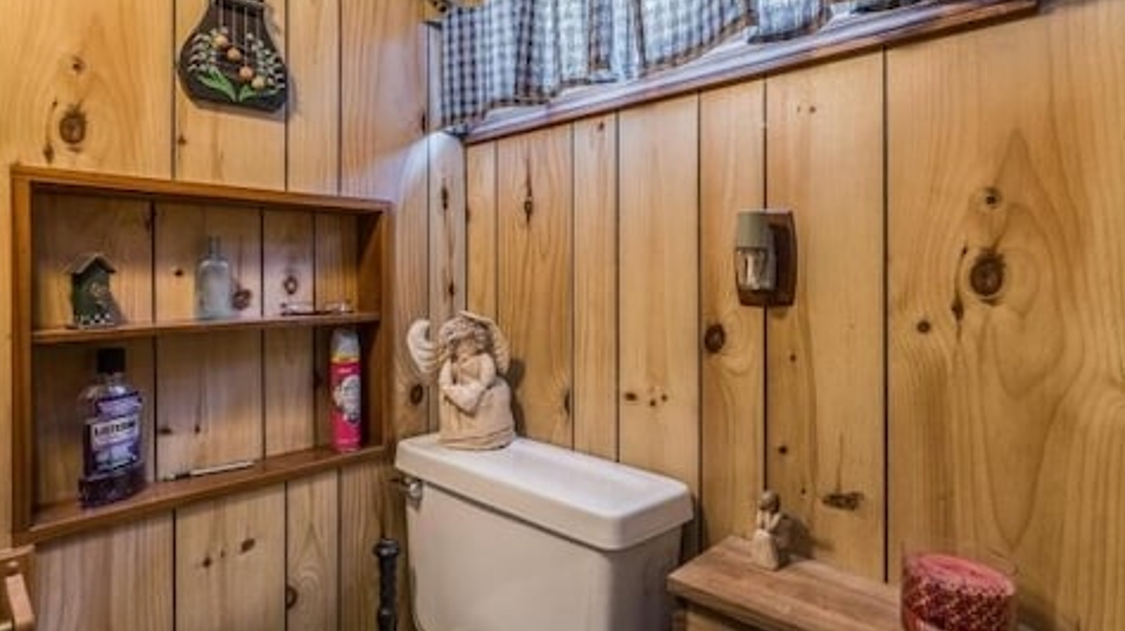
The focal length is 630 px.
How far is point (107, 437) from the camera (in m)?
0.97
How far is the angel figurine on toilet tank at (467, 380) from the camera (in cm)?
121.4
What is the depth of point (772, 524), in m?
0.88
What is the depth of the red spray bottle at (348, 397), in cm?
123.5
